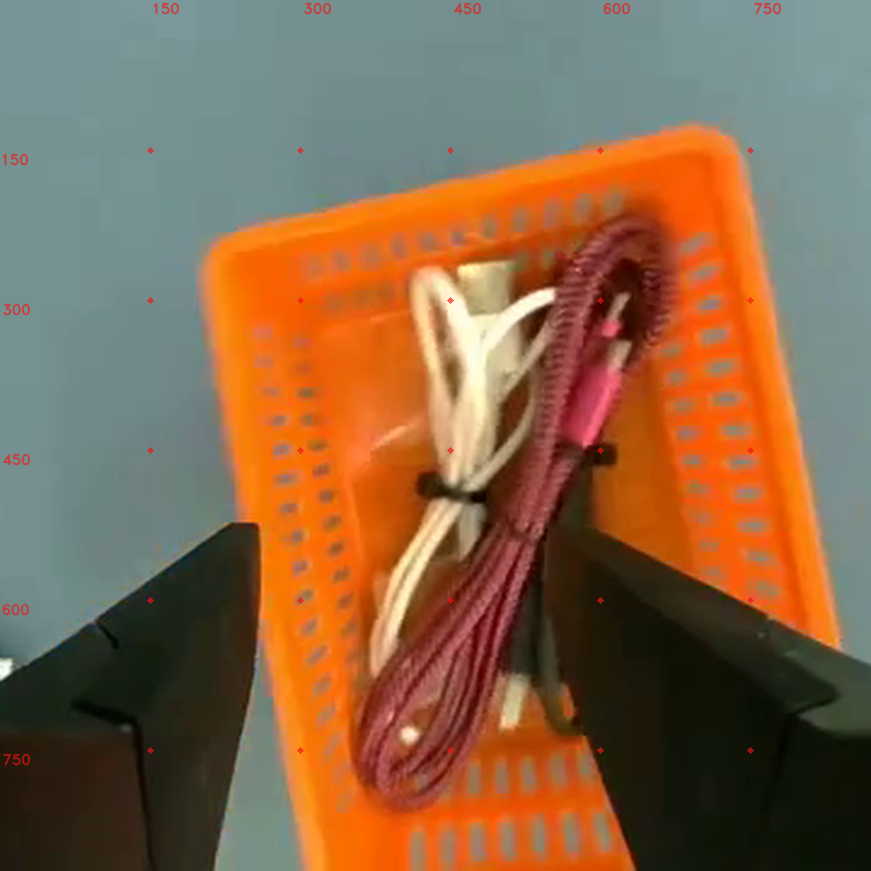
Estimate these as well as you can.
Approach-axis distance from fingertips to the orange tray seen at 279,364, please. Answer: 0.093 m
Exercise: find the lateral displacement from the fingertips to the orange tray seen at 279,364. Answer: Left by 0.027 m
